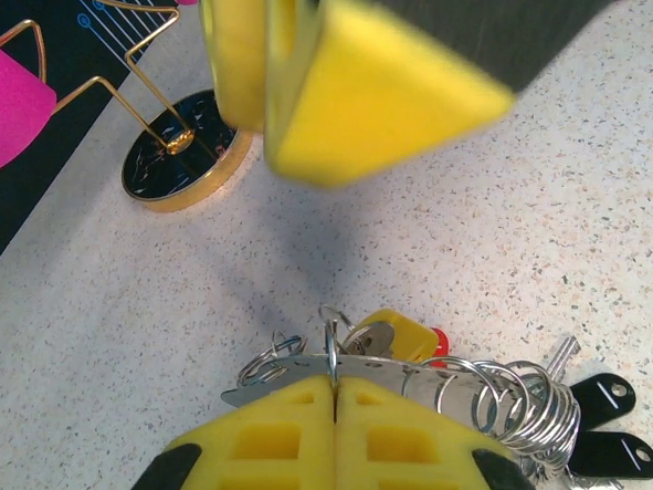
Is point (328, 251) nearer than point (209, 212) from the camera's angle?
Yes

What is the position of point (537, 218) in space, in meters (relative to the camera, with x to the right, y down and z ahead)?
(0.138, -0.017, 0.280)

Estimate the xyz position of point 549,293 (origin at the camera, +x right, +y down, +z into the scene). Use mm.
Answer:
(133, 29, 253)

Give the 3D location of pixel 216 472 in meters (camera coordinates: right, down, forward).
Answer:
(-0.015, 0.031, 0.059)

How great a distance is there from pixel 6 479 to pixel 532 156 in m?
0.479

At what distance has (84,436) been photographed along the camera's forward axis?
1.107 feet

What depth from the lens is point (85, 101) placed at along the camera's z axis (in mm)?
598

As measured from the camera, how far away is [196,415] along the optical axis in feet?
1.008

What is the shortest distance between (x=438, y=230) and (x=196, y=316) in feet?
0.671

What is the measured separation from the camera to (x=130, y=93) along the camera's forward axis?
2.008 feet

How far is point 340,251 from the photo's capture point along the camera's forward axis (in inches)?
12.96

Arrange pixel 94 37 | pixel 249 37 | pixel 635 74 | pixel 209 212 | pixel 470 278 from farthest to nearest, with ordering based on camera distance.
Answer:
pixel 94 37 → pixel 209 212 → pixel 635 74 → pixel 470 278 → pixel 249 37

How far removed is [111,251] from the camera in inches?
17.40

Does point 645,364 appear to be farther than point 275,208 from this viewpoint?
No

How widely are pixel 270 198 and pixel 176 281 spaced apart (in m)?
0.112

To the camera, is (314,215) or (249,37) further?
(314,215)

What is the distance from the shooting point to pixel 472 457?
0.061 meters

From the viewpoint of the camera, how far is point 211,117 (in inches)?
17.94

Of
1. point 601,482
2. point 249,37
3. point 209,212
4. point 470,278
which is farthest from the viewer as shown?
point 209,212

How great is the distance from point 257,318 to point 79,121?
45.4cm

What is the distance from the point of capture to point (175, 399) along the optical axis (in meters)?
0.322

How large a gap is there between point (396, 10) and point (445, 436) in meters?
0.061

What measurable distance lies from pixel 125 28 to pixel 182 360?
54.4 centimetres
